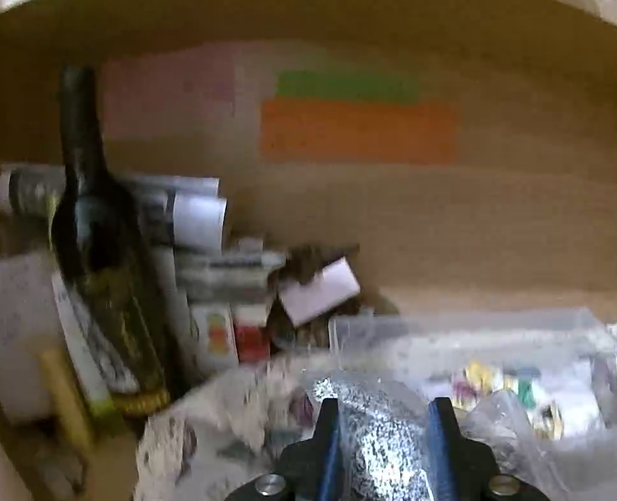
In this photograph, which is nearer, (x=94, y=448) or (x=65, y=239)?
(x=65, y=239)

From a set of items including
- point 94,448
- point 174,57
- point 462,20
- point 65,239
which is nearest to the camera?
point 65,239

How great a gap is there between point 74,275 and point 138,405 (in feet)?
0.350

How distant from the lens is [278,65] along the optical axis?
14.51 inches

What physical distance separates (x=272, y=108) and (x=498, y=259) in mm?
316

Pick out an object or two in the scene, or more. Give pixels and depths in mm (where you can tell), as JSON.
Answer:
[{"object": "clear plastic box", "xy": [453, 333]}, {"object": "dark wine bottle", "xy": [100, 256], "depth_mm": 228}]

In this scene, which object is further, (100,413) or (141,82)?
(141,82)

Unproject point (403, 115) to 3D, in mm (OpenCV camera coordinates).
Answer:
(94, -144, 389)

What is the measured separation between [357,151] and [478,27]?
0.180 meters

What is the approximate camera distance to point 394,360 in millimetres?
372

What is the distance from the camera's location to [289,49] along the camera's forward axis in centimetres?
36.4

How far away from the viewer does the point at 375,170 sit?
0.407 metres

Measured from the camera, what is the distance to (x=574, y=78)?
0.363 m

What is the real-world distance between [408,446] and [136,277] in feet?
0.680

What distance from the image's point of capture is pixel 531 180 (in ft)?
1.347

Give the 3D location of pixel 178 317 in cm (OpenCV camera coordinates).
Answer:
(-10.6, 5.0, 30.3)

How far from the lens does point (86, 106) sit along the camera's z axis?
21.1 cm

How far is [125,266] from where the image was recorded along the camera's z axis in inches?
9.33
